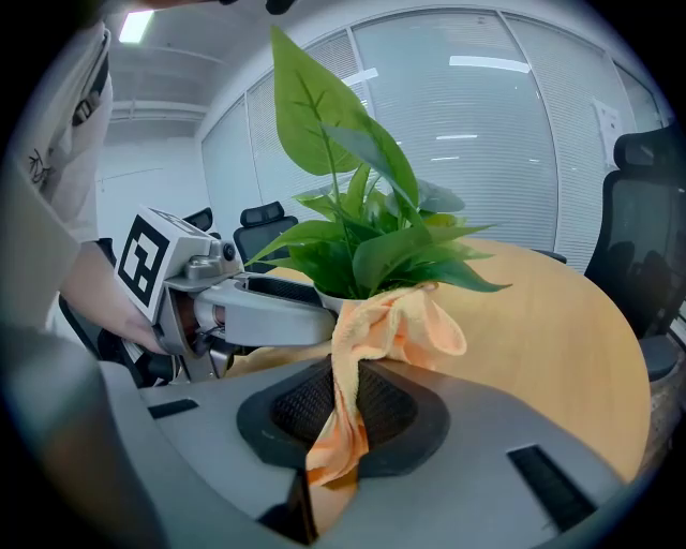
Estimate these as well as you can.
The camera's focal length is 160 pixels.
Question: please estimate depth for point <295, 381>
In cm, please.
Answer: About 7.1 cm.

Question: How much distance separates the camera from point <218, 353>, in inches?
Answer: About 4.7 in.

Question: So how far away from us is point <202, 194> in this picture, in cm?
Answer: About 159.6 cm.

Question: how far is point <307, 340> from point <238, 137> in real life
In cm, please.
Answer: About 204.4 cm.

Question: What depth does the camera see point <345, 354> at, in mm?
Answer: About 97 mm.

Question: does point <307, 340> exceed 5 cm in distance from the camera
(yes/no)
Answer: Yes.

